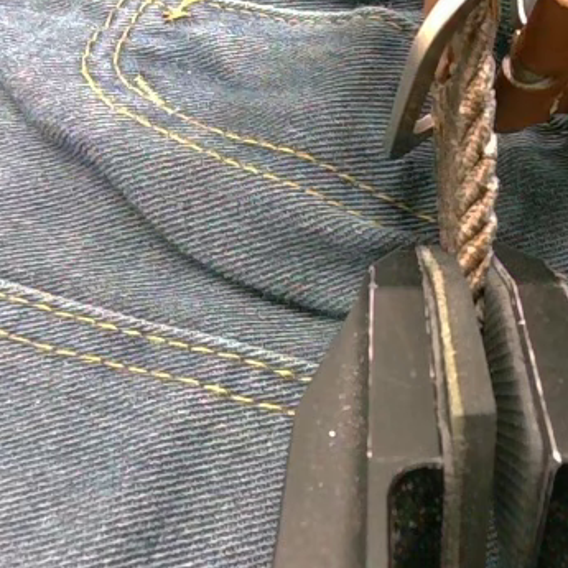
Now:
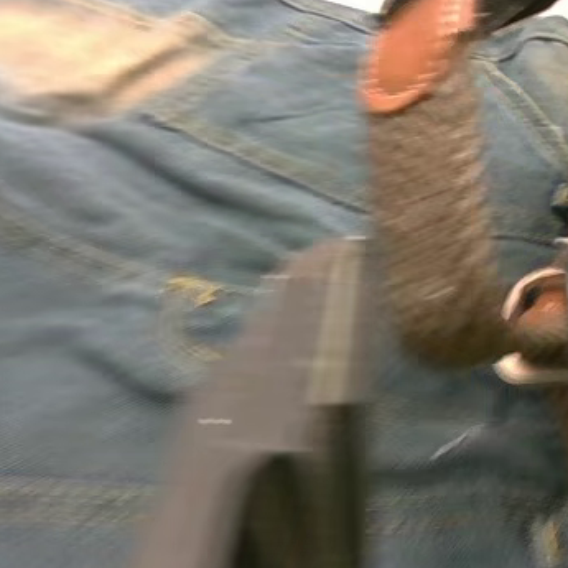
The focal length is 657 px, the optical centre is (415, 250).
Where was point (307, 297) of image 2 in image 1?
moved
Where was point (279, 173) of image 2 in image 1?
out of view
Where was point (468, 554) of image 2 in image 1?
hidden
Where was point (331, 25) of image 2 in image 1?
out of view
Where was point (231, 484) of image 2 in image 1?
on the gripper
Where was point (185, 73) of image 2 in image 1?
out of view
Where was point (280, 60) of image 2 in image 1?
out of view
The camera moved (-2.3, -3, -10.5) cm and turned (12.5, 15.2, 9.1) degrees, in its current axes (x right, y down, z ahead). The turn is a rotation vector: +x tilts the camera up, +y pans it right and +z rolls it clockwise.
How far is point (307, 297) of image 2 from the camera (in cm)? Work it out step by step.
In image 1: it moved, so can't triangulate
Estimated depth ≈ 7.7 cm
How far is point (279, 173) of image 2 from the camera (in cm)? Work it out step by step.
In image 1: out of view, so can't triangulate
Estimated depth ≈ 30.4 cm
